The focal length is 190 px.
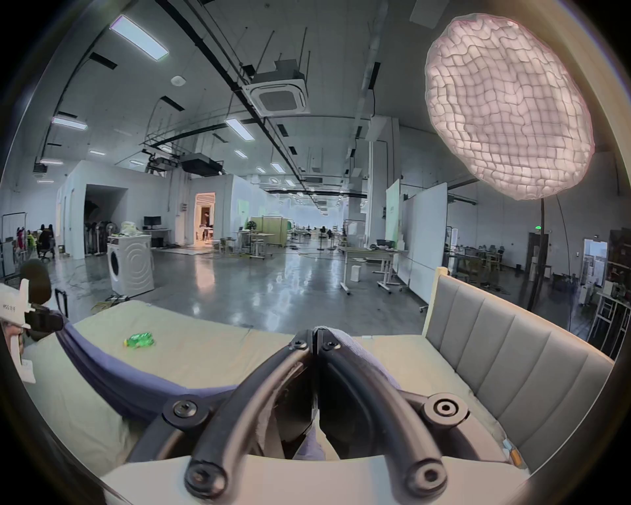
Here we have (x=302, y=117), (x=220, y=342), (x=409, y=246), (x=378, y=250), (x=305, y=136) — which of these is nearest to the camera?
(x=220, y=342)

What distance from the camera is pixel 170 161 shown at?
206.43 inches

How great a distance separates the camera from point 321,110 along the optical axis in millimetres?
5200

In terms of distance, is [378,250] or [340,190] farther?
[340,190]

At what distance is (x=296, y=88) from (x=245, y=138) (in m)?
2.583

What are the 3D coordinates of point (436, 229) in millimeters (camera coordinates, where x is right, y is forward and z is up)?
(1725, 2302, 329)

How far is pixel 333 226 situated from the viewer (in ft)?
24.988

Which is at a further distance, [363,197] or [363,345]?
[363,197]

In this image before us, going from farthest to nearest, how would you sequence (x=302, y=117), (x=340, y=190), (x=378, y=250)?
(x=340, y=190)
(x=302, y=117)
(x=378, y=250)

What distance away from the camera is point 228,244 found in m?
6.108

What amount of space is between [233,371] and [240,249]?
6098 millimetres

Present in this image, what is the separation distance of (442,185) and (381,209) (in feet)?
11.695

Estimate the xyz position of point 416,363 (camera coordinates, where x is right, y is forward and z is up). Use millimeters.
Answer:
(438, 641, -479)

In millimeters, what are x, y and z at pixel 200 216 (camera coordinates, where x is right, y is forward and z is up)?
(-4712, 6648, 1485)

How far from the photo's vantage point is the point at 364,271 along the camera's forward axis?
15.119ft

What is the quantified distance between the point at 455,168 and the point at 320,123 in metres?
6.073

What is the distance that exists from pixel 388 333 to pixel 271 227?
19.743ft

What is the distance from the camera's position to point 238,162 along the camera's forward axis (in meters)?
6.873

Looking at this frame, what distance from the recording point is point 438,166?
641.8cm

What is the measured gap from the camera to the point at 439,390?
45.4 centimetres

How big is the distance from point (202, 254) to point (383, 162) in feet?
21.870

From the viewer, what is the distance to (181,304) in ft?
6.502
